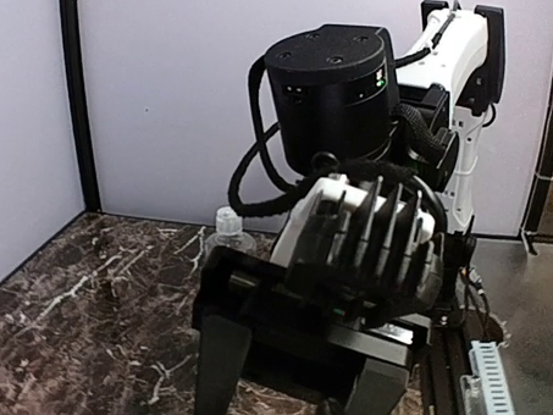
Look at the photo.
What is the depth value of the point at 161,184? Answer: approx. 93.7 cm
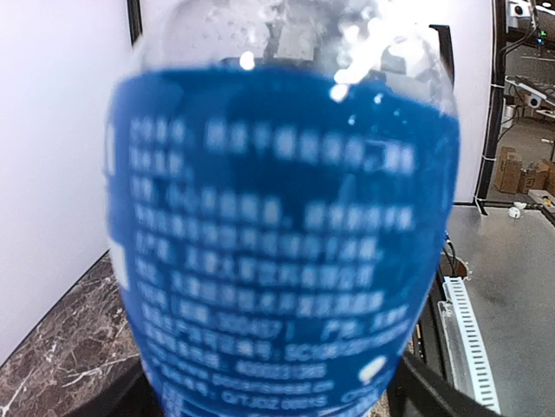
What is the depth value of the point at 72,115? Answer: approx. 58.4 cm
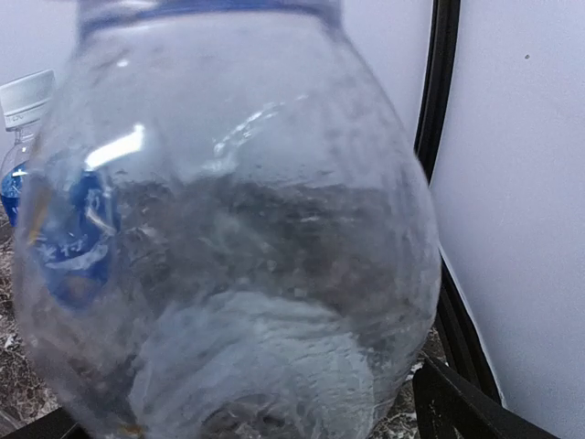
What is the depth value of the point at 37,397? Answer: approx. 16.5 cm
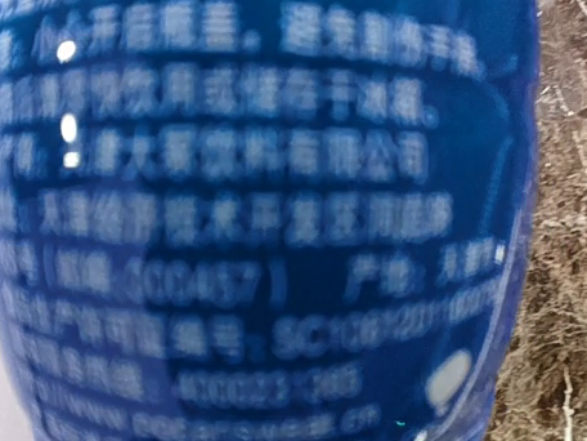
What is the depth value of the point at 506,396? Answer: approx. 31.8 cm
